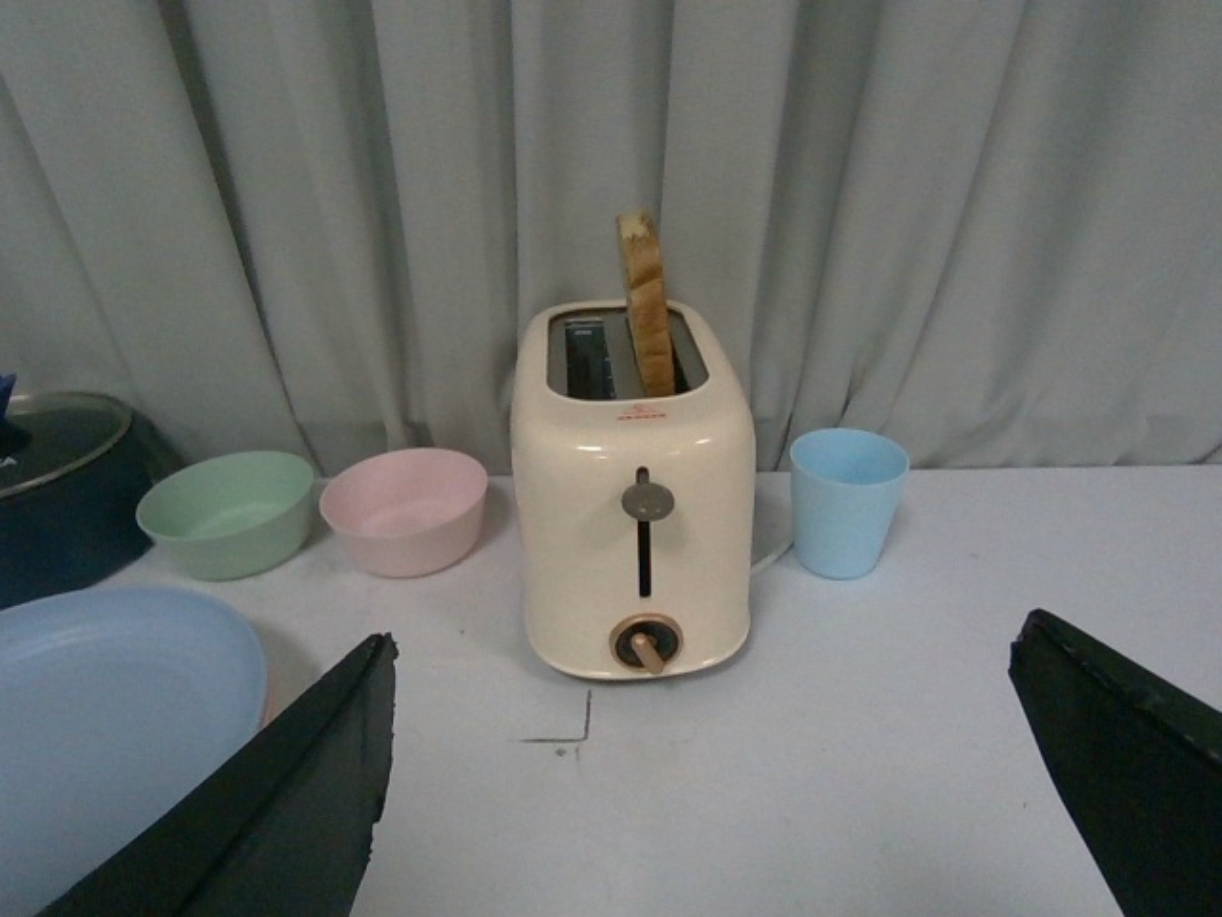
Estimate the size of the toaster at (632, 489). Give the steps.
True size ≈ 19.3 cm
Opposite edges: (632, 348), (632, 679)
Size in the image = 679 - 348 = 331 px
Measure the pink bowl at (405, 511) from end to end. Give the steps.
True size ≈ 11.2 cm
Opposite edges: (321, 512), (482, 512)
Size in the image = 482 - 321 = 161 px
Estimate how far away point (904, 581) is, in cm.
52.1
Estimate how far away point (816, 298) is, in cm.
54.5
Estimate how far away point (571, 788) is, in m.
0.375
